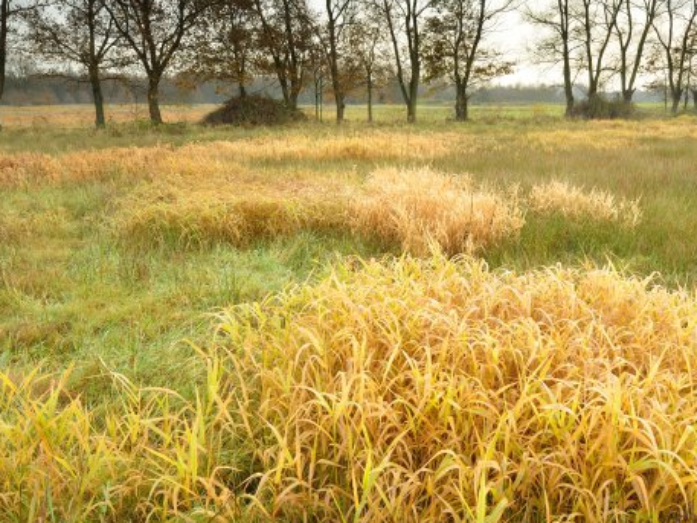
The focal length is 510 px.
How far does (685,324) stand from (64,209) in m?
6.57

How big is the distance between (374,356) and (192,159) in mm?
9025

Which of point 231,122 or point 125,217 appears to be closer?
point 125,217

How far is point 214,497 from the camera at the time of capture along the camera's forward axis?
5.12 feet

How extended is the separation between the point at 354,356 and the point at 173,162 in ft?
28.0

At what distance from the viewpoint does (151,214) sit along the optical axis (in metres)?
5.43

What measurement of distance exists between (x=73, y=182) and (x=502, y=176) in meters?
6.97

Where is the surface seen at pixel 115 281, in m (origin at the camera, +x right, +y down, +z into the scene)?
(-1.74, 0.15, 4.10)

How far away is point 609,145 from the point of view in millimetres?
14061

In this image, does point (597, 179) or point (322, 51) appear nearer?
point (597, 179)

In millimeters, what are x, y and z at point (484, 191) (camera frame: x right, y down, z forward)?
(1791, -910, 6384)

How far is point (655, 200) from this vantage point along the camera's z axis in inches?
238

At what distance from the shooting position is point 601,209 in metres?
5.04

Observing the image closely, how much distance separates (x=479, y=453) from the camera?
1466mm

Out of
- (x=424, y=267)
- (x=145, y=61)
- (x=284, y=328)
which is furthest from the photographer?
(x=145, y=61)

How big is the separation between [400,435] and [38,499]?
3.61ft

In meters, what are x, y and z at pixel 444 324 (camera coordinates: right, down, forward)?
(0.39, 0.25, 1.98)

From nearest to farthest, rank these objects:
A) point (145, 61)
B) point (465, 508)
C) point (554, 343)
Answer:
point (465, 508) → point (554, 343) → point (145, 61)

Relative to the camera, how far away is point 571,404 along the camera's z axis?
4.93ft

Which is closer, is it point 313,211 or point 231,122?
point 313,211

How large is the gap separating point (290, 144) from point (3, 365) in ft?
35.6

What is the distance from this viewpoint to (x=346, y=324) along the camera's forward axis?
2196mm

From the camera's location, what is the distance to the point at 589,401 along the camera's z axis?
57.8 inches
